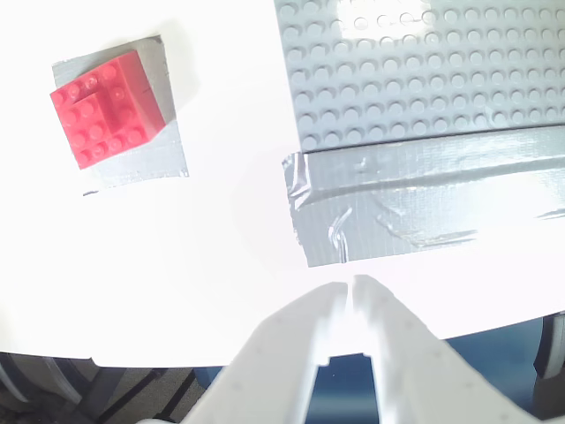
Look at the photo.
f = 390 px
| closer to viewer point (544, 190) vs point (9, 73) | Point (9, 73). |
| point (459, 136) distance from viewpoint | 6.5 in. |
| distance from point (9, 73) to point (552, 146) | 10.8 in. |
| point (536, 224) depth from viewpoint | 7.5 in. |
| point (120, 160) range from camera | 6.6 in. |
